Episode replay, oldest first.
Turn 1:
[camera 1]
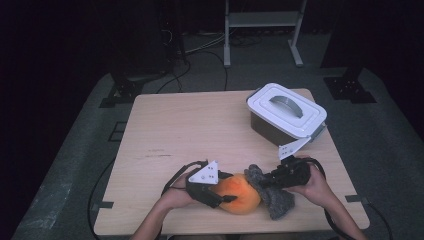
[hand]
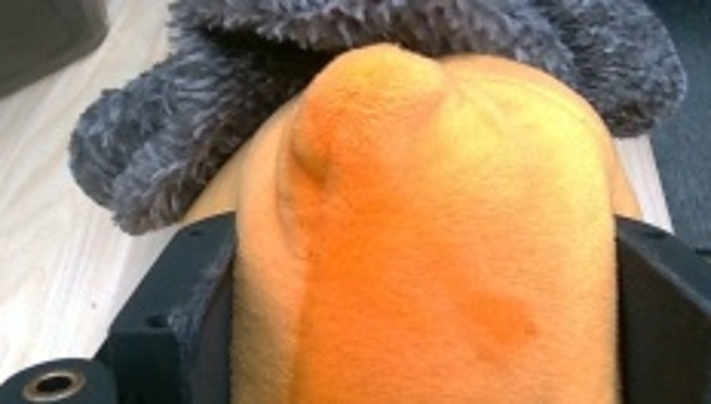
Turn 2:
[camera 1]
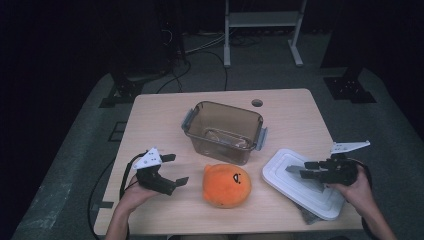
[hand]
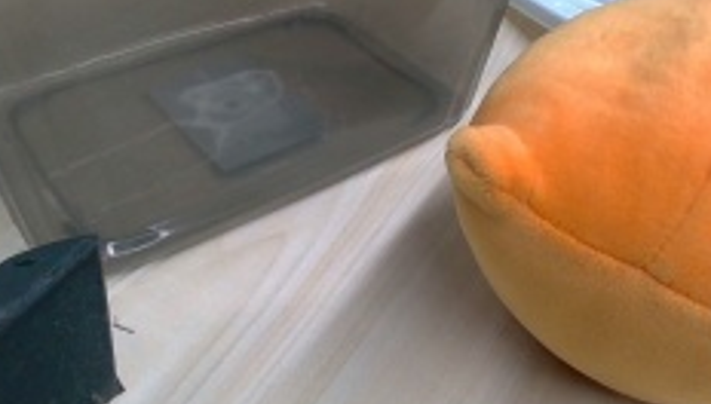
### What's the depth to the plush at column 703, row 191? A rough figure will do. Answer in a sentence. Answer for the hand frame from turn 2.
In camera coordinates, the plush at column 703, row 191 has a depth of 6 in.

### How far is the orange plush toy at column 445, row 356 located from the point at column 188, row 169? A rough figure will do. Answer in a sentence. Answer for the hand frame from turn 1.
The orange plush toy at column 445, row 356 and the point at column 188, row 169 sit about 3 in from each other.

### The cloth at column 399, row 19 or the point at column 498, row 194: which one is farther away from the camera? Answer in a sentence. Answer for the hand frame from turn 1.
Between the cloth at column 399, row 19 and the point at column 498, row 194, the object deeper in the scene is the cloth at column 399, row 19.

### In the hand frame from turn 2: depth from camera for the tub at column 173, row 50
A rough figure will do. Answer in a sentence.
By my estimate, the tub at column 173, row 50 is 7 in from the camera.

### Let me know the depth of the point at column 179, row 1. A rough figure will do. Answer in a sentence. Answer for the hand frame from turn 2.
The point at column 179, row 1 appears at a camera distance of 7 in.

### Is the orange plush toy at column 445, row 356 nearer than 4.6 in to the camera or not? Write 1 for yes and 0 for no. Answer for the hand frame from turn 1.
1

